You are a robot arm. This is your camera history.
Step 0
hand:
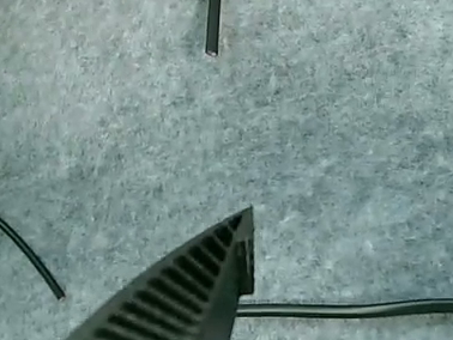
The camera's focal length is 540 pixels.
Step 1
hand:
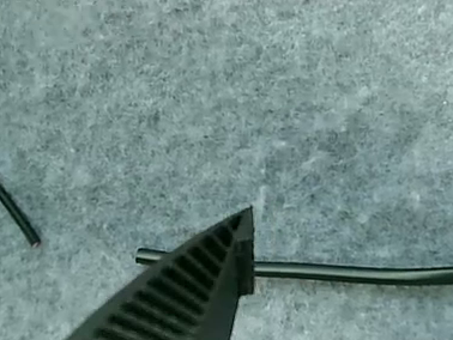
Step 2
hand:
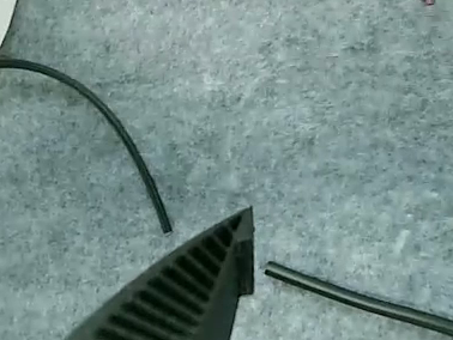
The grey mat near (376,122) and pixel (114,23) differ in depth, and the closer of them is the grey mat near (376,122).
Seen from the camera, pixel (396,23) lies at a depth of seven inches.
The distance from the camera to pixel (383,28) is eight inches.
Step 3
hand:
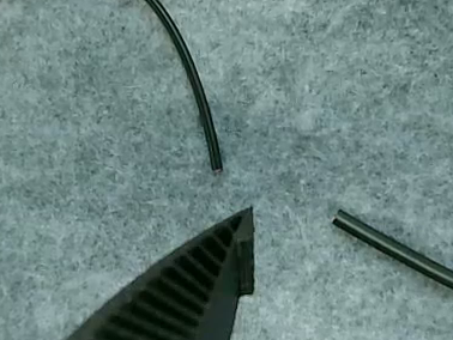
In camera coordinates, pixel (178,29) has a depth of seven inches.
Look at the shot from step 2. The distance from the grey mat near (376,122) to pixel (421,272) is two inches.
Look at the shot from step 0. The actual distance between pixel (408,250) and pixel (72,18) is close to seven inches.
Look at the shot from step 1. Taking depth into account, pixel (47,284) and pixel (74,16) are four inches apart.
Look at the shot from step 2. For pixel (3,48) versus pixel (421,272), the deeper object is pixel (3,48).
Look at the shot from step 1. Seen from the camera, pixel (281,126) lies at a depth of seven inches.
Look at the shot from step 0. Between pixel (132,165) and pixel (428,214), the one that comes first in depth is pixel (428,214).
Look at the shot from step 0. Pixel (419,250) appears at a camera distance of eight inches.
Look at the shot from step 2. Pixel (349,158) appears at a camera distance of seven inches.
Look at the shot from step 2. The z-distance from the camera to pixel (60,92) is nine inches.
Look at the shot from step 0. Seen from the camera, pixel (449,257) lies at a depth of eight inches.
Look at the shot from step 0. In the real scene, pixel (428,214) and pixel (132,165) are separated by five inches, point to point.
